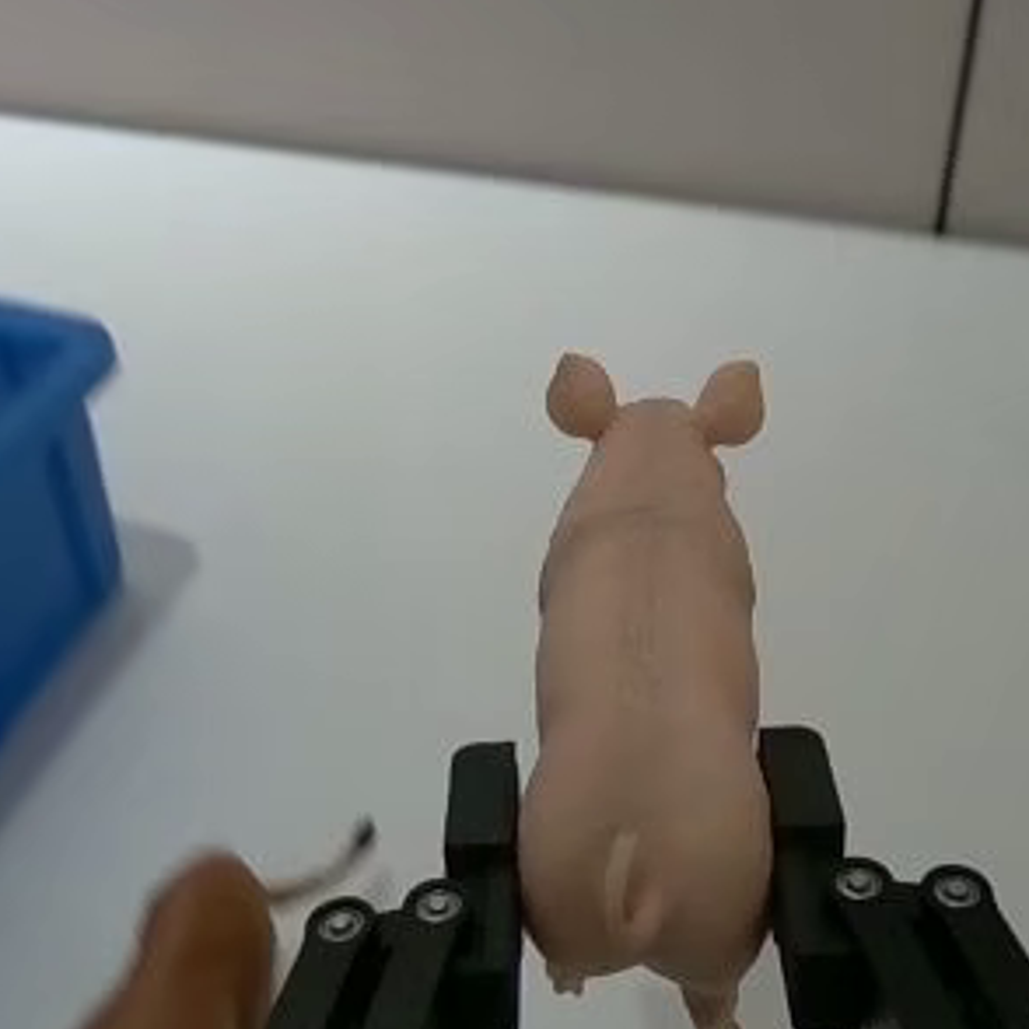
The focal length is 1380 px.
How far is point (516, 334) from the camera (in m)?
0.456
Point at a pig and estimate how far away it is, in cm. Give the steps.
Pixel: (649, 799)
Edge pixels: (538, 704), (758, 713)
Apparent size = √((758 - 538)² + (713 - 704)²) = 220 px
True size ≈ 2.7 cm
Distance = focal length · true size / apparent size = 1380 · 2.7 / 220 = 16.9 cm
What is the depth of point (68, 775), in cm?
30.7
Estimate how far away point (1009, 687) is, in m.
0.327
